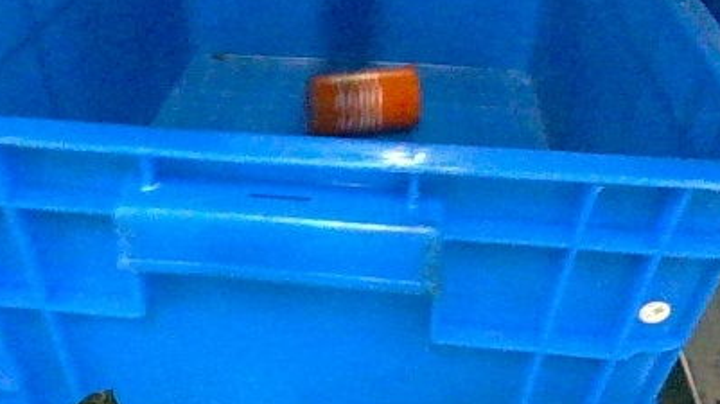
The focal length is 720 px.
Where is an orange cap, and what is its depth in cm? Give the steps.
Pixel: (361, 97)
Opposite edges: (307, 108), (420, 97)
Apparent span = √((420 − 307)² + (108 − 97)²) = 114 px
True span ≈ 8.3 cm
Distance = focal length × true span ÷ apparent span = 720 × 8.3 ÷ 114 = 52.4 cm
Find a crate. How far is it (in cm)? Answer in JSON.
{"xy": [322, 282], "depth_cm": 23.3}
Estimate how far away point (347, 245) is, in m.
0.22
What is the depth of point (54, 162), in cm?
23.5
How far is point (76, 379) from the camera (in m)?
0.30
